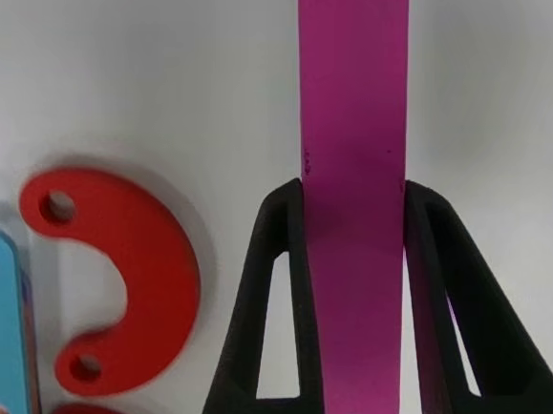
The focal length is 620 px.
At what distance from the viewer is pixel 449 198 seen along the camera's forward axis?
0.17 m

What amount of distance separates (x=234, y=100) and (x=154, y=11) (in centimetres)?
3.0

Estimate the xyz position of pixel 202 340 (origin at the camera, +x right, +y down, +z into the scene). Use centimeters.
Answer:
(-2.3, 4.1, 19.0)

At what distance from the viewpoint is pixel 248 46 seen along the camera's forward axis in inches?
6.45

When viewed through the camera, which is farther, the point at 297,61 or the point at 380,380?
the point at 297,61

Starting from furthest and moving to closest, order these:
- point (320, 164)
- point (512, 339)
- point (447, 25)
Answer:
point (447, 25)
point (320, 164)
point (512, 339)

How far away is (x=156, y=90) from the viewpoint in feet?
0.55

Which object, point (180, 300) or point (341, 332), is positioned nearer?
point (341, 332)

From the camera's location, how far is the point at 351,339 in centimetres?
13.1

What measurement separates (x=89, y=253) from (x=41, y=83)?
4.9 cm

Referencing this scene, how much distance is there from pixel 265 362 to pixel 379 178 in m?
0.09

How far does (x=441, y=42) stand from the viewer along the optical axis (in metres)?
0.16

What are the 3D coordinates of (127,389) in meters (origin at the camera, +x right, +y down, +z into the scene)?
(-0.045, 0.056, 0.187)

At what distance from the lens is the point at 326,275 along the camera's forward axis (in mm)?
128

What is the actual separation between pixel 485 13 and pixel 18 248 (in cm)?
14.5

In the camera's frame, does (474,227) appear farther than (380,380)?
Yes

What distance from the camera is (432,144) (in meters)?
0.17

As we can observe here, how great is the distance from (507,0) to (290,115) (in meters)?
0.06

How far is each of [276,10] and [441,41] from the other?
0.145ft

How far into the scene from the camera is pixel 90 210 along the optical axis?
0.17 meters

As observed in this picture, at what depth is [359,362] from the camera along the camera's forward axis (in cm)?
13.2

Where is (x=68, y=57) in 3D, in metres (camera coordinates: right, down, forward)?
(-0.054, -0.039, 0.166)

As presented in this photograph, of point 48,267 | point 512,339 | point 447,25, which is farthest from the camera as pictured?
point 48,267
